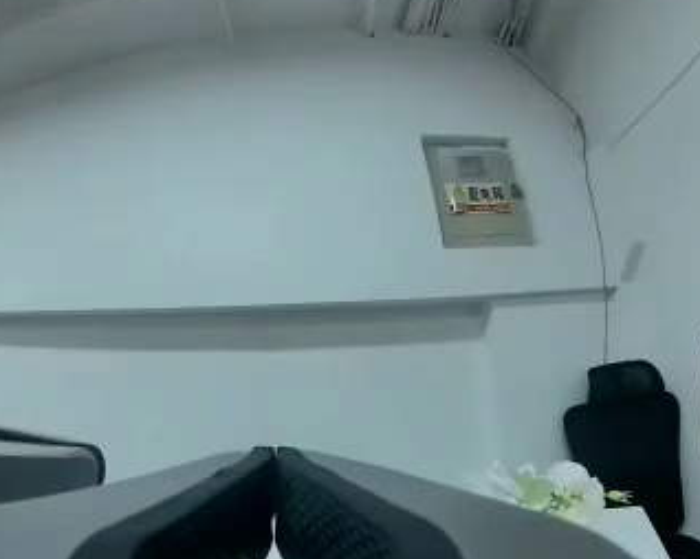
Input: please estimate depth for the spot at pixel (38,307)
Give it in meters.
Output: roughly 1.05 m
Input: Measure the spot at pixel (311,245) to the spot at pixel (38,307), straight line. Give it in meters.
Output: roughly 1.25 m
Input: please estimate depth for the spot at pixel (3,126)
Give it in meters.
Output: roughly 1.29 m
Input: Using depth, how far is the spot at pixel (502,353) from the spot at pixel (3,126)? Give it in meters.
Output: roughly 3.04 m
